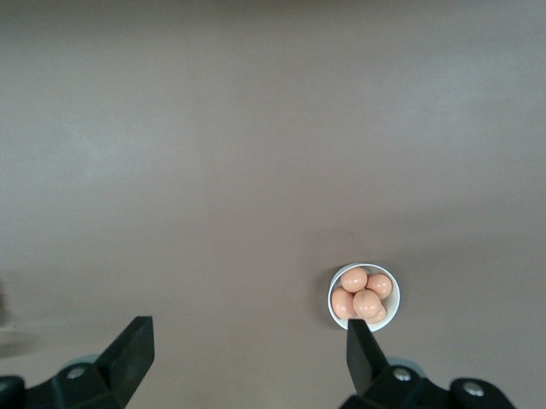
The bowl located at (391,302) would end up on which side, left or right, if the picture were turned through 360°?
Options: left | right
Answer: right
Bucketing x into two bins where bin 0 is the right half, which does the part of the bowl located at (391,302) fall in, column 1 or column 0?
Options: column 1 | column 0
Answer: column 0
